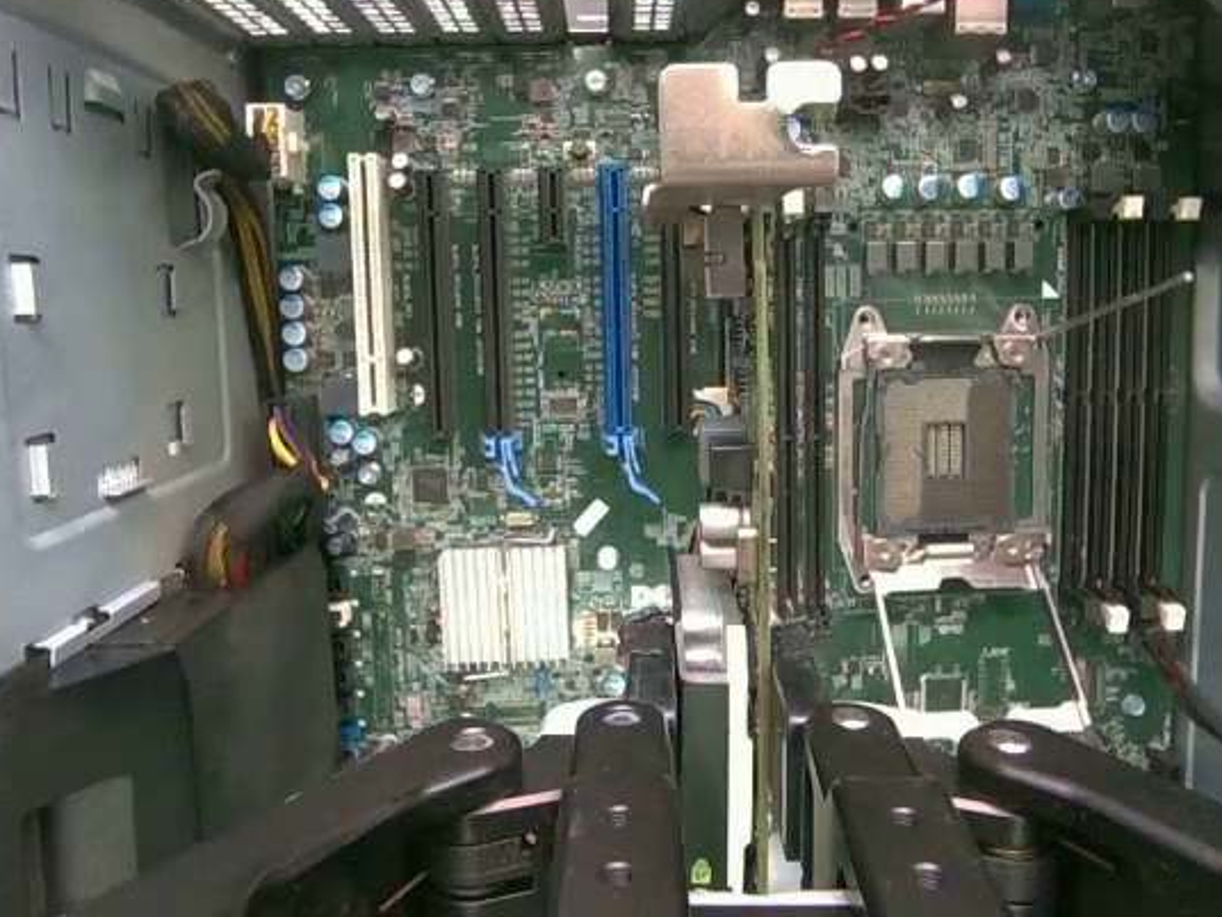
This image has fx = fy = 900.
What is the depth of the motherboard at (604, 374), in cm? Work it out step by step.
Actual size ≈ 31.7 cm
Edges: (290, 378), (1186, 367)
Apparent size = sqrt((1186 - 290)^2 + (378 - 367)^2) = 896 px
Depth = focal length * actual size / apparent size = 900 * 31.7 / 896 = 31.8 cm
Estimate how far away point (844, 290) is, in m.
0.313
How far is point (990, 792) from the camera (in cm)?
9.7
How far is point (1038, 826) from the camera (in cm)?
9.5
